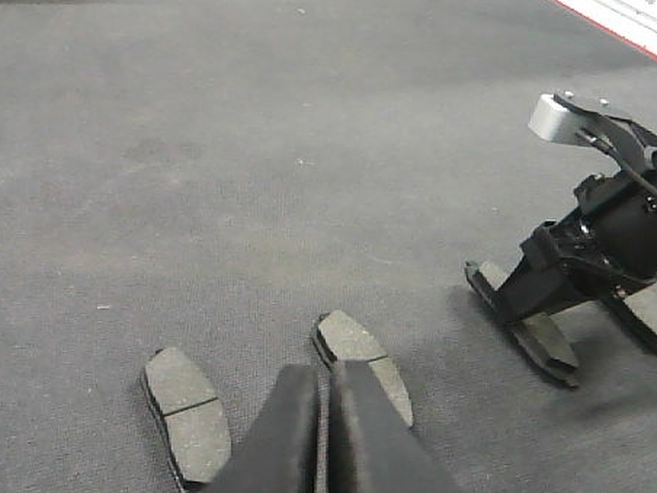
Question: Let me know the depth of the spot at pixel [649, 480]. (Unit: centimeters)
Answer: 42.3 centimeters.

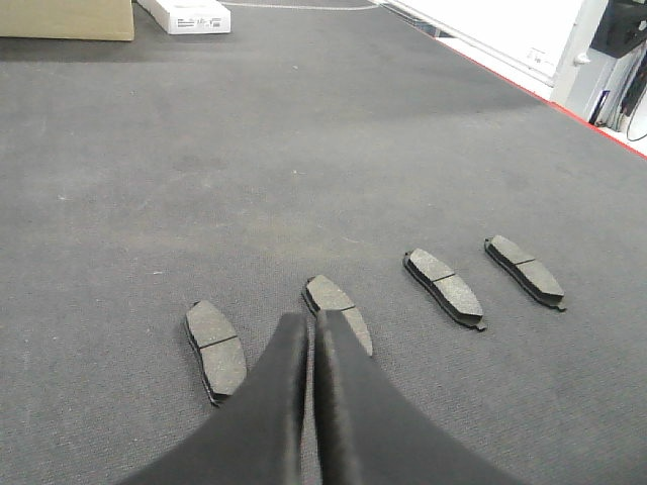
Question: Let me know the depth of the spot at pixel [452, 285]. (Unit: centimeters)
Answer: 50.0 centimeters.

